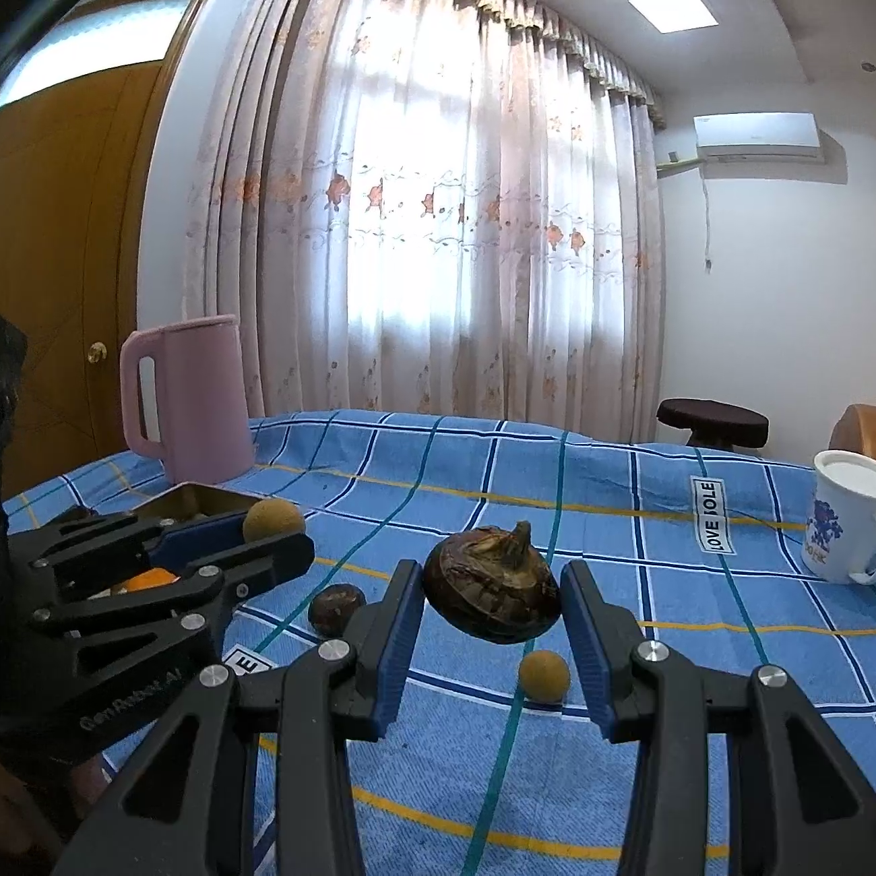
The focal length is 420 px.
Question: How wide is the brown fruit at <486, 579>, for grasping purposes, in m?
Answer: 0.034

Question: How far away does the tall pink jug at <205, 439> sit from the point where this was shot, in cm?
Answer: 43.8

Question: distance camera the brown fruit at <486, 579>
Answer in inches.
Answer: 4.3

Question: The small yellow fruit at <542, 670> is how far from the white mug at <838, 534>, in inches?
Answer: 10.9

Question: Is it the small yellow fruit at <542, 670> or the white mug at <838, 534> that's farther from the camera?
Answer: white mug

